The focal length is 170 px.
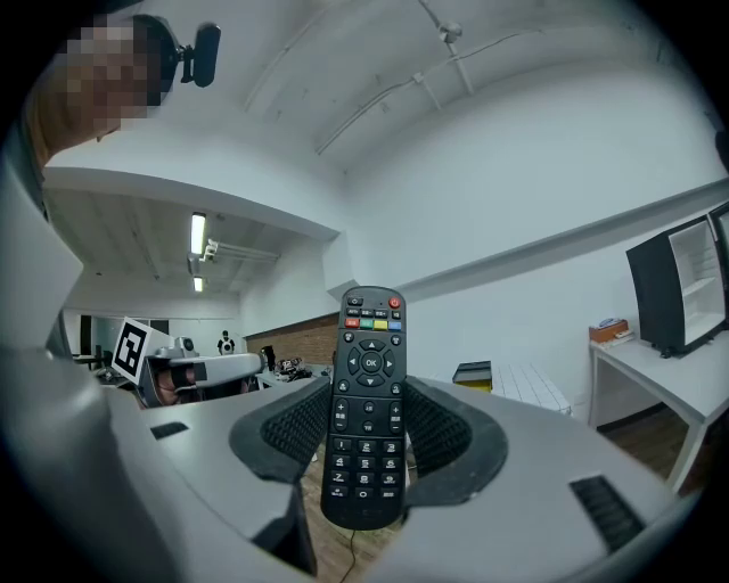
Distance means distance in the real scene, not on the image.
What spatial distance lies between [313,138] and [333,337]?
2.491 metres

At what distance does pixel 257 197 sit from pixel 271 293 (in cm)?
251.5

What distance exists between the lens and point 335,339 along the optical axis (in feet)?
6.971

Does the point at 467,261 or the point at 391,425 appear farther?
the point at 467,261

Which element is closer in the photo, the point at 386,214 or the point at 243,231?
the point at 386,214

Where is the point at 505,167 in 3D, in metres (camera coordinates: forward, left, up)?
(0.865, -0.988, 0.881)

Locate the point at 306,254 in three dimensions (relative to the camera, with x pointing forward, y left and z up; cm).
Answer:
(243.2, 87.5, 54.7)

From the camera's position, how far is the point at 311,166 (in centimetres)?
155.9

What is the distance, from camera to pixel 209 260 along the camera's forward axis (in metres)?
2.583

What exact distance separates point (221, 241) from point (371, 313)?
4195mm

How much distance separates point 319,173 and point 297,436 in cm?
212.9

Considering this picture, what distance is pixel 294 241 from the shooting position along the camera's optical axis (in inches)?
107.40

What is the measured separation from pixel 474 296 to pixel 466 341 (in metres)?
0.338

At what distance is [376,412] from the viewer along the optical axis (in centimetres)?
9.7

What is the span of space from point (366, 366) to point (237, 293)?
6.939 metres

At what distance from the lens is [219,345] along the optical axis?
152.66 inches

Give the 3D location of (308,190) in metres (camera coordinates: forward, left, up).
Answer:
(1.474, 0.560, 0.973)

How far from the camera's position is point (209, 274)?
370.6 centimetres

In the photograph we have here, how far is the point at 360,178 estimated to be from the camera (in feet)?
5.796

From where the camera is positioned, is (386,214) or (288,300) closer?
(386,214)

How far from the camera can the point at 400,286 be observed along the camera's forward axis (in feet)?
4.603

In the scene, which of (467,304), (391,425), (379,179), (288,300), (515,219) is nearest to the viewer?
(391,425)

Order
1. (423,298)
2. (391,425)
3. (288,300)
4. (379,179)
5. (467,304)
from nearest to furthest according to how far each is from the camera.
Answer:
(391,425), (467,304), (423,298), (379,179), (288,300)
